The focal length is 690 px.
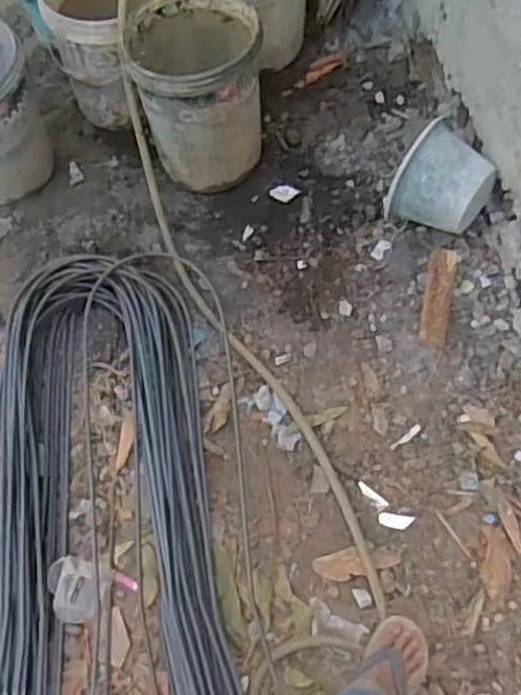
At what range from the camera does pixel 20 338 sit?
1.437 m

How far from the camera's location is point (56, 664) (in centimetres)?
127.0

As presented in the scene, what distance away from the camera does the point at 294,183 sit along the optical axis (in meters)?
1.707

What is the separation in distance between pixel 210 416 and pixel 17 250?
0.667 metres

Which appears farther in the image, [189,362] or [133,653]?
[189,362]

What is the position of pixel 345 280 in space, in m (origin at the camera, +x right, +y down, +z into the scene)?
(0.192, -0.154, 1.591)

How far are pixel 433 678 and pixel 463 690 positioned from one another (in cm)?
5.1

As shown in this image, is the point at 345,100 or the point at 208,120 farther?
the point at 345,100

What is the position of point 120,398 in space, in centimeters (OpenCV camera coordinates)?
(-31.0, 11.2, 149.8)

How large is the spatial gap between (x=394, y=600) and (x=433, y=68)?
1232 millimetres

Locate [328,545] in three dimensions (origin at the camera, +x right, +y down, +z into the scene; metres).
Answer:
(0.132, 0.389, 1.353)

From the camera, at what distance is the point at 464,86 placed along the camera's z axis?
1578 mm

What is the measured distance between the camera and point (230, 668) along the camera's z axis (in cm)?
125.2

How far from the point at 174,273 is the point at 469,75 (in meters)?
0.785

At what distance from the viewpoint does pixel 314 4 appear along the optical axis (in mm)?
1821

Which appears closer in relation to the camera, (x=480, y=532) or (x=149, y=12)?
(x=480, y=532)

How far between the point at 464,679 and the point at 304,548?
358 millimetres

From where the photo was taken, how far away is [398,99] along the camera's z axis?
1770 mm

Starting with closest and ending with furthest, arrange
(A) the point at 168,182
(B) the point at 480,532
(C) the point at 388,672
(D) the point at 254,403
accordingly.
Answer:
(C) the point at 388,672, (B) the point at 480,532, (D) the point at 254,403, (A) the point at 168,182

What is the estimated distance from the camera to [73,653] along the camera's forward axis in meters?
1.286

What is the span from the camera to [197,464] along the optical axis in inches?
54.09

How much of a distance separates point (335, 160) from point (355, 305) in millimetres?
399

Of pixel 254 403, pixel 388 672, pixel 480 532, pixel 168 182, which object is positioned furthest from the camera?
pixel 168 182
